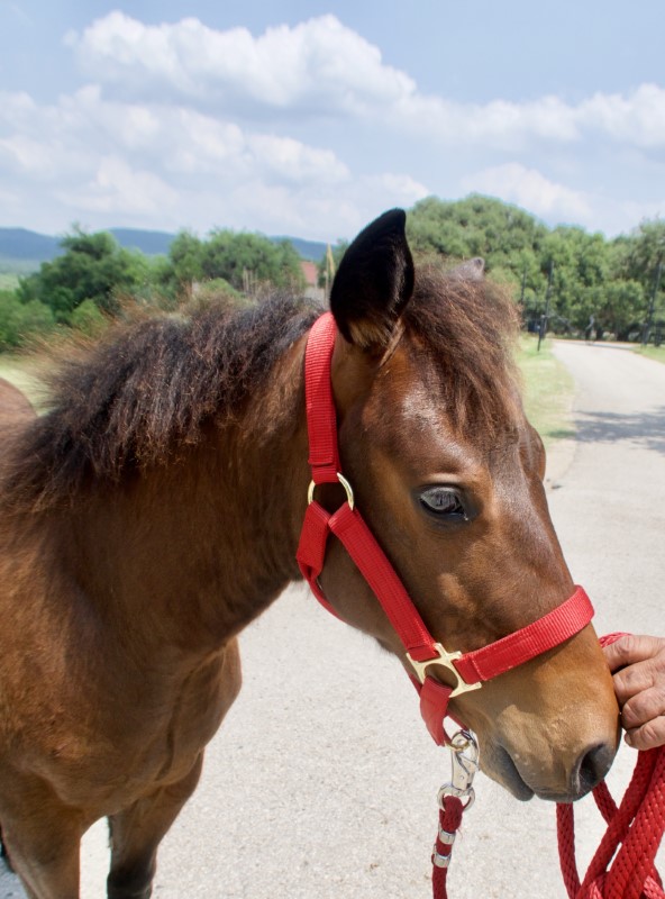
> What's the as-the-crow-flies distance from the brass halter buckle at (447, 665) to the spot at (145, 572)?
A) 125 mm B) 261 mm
B)
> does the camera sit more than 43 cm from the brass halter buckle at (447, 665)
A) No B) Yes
B)
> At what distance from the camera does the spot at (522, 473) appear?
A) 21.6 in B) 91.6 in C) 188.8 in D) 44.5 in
A)
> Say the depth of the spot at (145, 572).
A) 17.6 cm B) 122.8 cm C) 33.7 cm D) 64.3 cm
D)
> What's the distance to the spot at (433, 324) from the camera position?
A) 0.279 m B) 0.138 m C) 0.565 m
C)
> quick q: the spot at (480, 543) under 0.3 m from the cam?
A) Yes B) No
B)
